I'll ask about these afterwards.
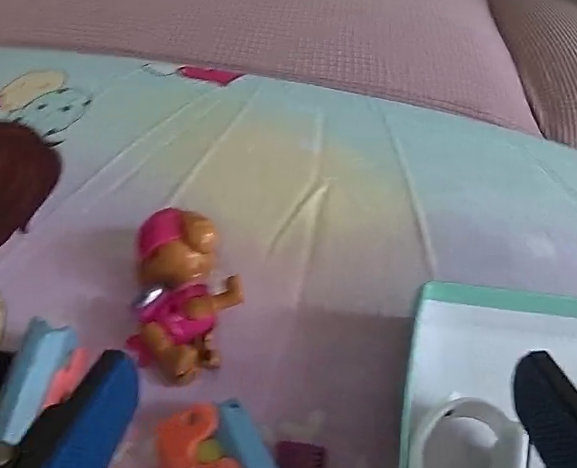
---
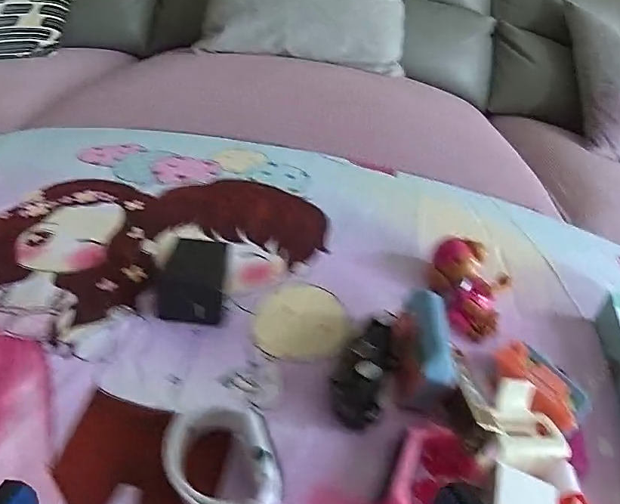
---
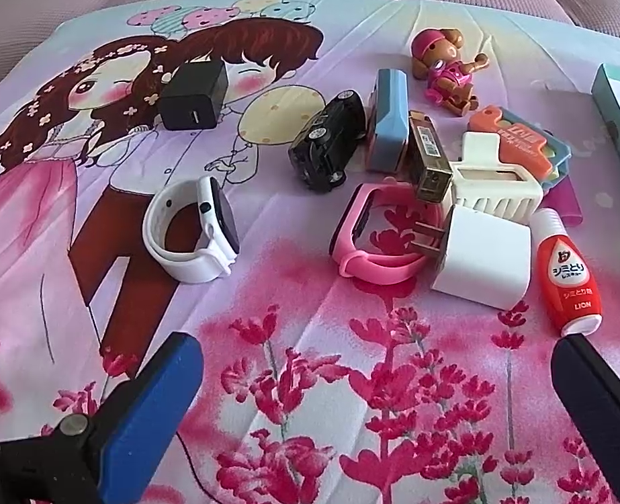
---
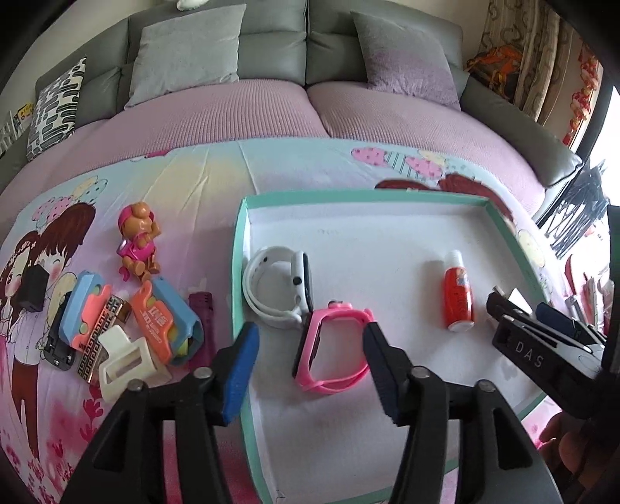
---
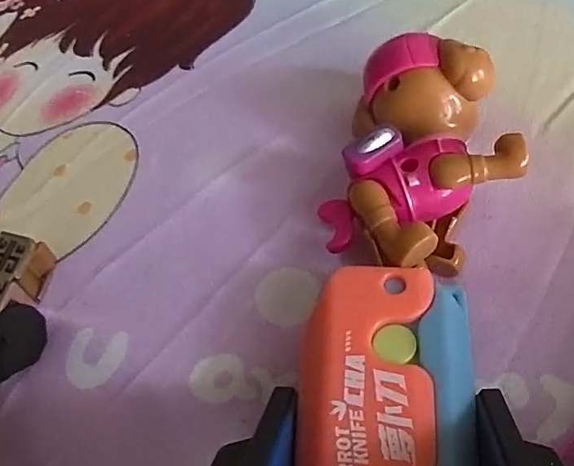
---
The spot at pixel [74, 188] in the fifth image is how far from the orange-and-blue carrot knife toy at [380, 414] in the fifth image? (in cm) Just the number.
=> 13.6
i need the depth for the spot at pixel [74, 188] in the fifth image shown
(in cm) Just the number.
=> 17.5
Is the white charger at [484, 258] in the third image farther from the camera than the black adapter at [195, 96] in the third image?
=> no
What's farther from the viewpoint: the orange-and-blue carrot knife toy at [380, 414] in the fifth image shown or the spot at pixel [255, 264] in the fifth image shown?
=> spot at pixel [255, 264] in the fifth image shown
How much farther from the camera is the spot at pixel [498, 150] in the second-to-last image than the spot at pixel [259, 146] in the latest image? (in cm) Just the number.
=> 30.0
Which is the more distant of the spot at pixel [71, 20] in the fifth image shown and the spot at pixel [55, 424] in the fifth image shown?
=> spot at pixel [71, 20] in the fifth image shown
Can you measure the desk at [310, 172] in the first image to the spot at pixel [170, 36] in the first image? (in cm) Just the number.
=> 23.6
